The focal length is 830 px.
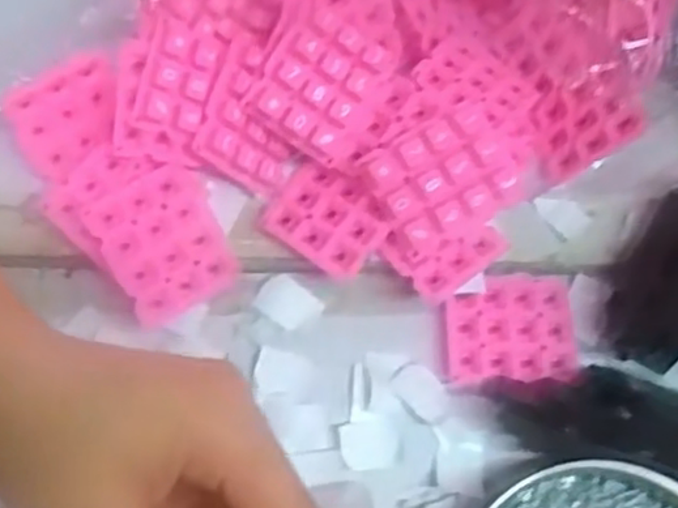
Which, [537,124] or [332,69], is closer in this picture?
[332,69]

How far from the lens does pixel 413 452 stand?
36.6cm

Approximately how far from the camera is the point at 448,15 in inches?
16.06

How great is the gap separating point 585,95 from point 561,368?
0.413 ft

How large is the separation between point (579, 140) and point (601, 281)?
0.067m

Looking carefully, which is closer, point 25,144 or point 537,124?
point 25,144

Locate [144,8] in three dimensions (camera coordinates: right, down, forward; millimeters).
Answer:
(-84, -106, 348)

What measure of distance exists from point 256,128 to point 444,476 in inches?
6.73

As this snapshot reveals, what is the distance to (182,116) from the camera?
0.353 meters

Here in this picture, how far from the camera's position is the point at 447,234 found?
1.202 ft

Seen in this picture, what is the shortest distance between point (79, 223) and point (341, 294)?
4.85 inches

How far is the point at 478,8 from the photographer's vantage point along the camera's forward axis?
0.424 m

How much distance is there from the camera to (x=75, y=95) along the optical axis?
0.356 metres

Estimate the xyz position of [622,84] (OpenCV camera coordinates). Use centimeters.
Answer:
(12.5, -7.7, 39.1)

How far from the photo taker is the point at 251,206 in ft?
1.241

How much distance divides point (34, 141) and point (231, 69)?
93 millimetres

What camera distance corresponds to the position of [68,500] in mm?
239

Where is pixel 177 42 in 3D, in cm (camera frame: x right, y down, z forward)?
(-7.0, -9.1, 34.9)

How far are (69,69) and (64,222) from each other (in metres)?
0.066

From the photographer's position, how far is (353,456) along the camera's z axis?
1.182 ft
